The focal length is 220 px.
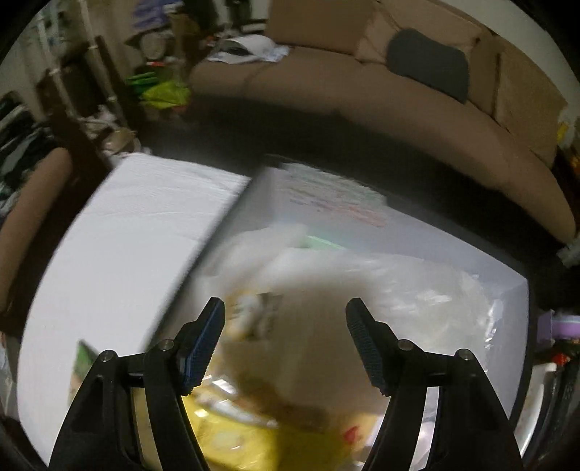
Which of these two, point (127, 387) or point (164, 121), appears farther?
point (164, 121)

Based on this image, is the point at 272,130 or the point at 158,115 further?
the point at 158,115

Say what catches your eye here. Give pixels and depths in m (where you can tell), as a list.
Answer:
- yellow packet (246, 438)
- dark cushion (428, 65)
- brown sofa (362, 83): 0.578 m

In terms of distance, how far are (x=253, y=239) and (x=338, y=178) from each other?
8.8 centimetres

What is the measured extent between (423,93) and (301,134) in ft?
1.652

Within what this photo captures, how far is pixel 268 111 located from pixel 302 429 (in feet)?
2.727

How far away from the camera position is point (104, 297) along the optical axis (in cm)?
24.0

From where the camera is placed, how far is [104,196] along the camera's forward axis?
0.332 metres

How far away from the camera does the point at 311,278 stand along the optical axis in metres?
0.175

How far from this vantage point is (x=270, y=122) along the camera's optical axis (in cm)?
73.0

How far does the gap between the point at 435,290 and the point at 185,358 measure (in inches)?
7.12

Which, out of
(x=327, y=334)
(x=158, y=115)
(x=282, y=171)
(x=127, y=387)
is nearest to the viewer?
(x=127, y=387)

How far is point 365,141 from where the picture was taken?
2.100 ft

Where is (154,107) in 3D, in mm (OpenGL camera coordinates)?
(-706, 726, -903)

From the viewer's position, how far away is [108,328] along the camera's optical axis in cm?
22.0

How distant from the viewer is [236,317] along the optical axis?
19.0 cm

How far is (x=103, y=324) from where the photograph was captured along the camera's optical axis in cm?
22.2

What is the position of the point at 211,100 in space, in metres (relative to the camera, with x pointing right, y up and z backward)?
(-0.293, 0.563, -0.731)
